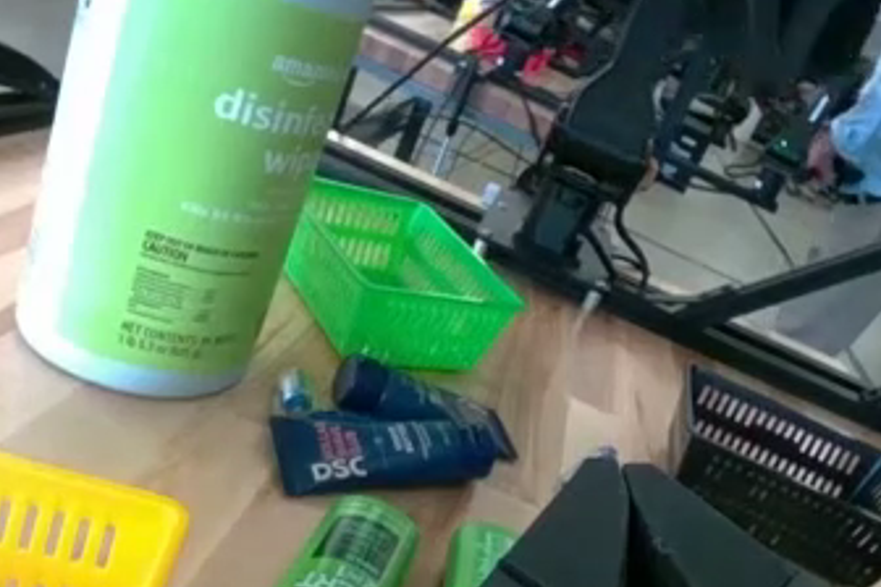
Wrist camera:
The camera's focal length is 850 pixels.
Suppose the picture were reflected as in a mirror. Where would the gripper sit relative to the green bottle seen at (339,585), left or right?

Left

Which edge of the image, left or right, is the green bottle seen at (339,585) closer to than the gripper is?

Left

